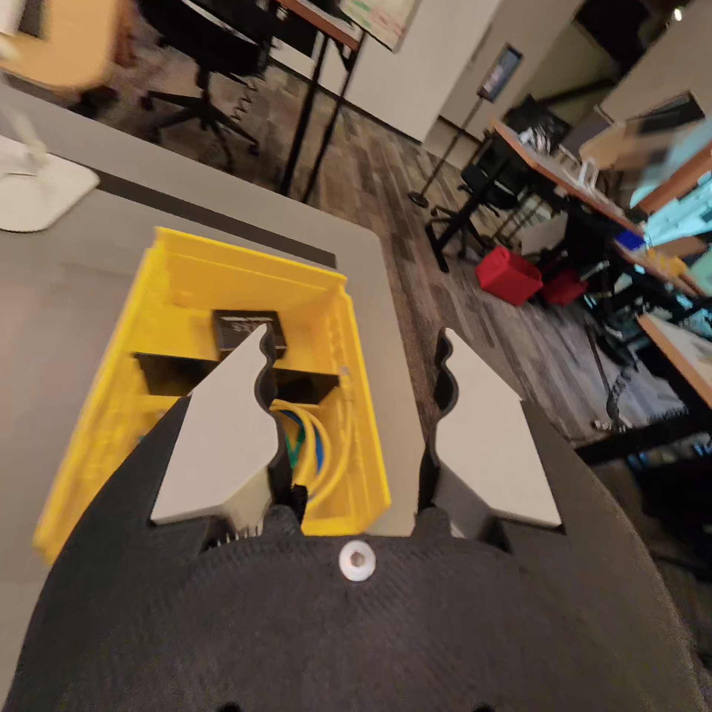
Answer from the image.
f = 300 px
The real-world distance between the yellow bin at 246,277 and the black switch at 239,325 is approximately 6 centimetres.
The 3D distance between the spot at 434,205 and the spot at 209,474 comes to 361 centimetres.
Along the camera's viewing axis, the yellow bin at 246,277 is 37 centimetres out.
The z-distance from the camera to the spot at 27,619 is 20 centimetres.
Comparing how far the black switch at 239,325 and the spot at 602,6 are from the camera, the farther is the spot at 602,6.
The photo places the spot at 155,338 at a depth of 32 centimetres.
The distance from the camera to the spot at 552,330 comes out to 263 centimetres.
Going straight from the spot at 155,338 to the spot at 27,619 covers 23 centimetres.
